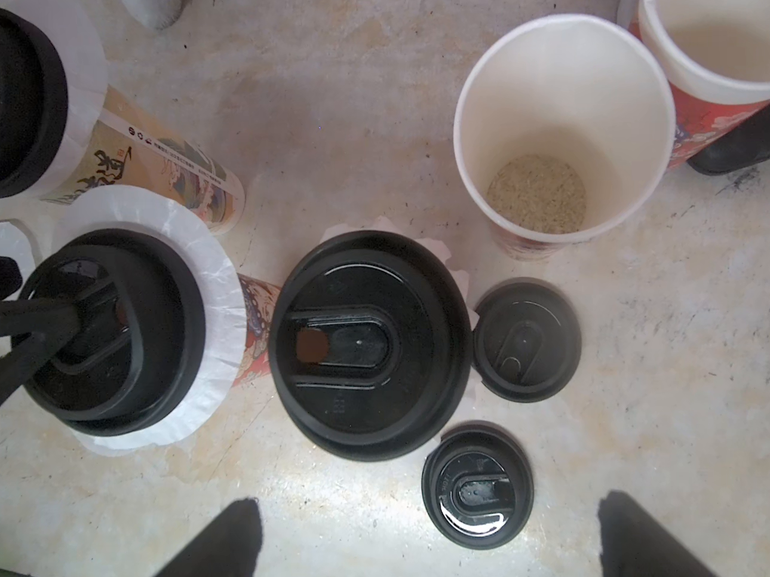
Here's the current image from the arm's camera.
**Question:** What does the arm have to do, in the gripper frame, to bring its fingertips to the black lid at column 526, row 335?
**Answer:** 7.7 cm to the right, then 7.4 cm down, then 21.0 cm forward

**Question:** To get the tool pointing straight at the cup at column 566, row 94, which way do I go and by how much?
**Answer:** 6.7 cm to the right, then 8.6 cm up

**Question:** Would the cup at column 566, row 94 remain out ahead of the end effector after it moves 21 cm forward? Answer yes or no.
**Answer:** no

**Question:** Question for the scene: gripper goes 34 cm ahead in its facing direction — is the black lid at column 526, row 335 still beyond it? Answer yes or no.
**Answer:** no

